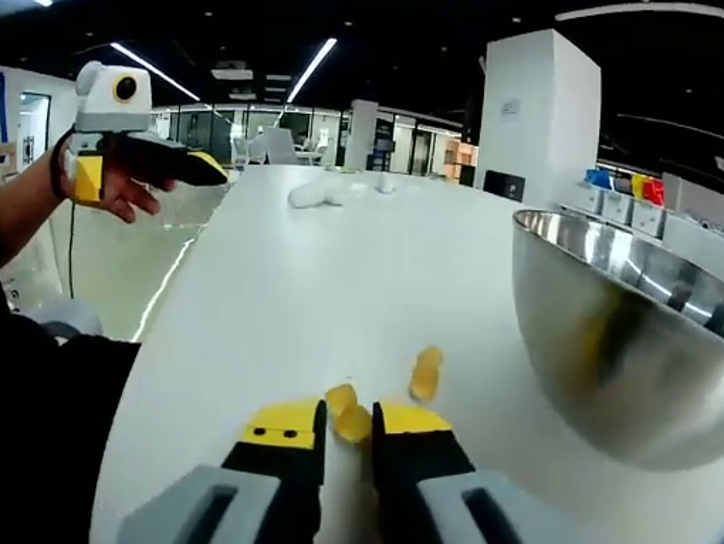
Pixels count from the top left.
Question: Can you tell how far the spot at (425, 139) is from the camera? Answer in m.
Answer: Approx. 5.607 m

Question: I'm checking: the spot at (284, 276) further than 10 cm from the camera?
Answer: Yes

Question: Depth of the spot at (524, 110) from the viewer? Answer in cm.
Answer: Approx. 239.8 cm

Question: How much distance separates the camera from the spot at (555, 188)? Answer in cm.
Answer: Approx. 240.1 cm

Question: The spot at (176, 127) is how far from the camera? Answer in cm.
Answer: Approx. 523.7 cm

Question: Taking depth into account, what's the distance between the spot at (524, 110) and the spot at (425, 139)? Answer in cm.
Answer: Approx. 340.0 cm

